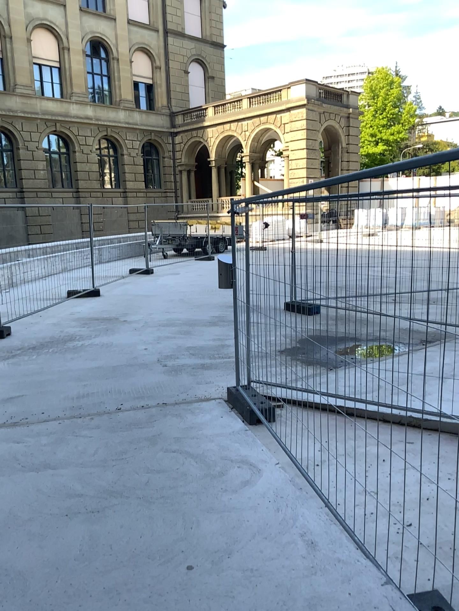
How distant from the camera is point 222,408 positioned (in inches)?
186

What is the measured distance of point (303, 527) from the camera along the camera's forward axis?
2.50 m

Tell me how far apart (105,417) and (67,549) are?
2093 millimetres

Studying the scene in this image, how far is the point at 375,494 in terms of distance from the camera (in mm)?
3207

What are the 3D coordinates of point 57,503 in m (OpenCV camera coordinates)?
(-0.97, 1.16, 2.88)

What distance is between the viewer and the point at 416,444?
12.3 feet

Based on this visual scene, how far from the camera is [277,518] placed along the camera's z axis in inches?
102

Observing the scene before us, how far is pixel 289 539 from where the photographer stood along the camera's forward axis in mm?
2395

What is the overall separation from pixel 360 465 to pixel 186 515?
146 cm

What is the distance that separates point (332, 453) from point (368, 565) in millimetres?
1554

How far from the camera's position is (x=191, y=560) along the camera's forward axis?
225 cm

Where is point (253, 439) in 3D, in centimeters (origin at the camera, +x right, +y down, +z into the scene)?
(19, 107, 388)

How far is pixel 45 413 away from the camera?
15.3ft

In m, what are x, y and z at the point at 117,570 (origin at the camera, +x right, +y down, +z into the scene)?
(-0.48, 1.18, 2.20)

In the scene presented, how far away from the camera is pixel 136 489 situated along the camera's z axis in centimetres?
302
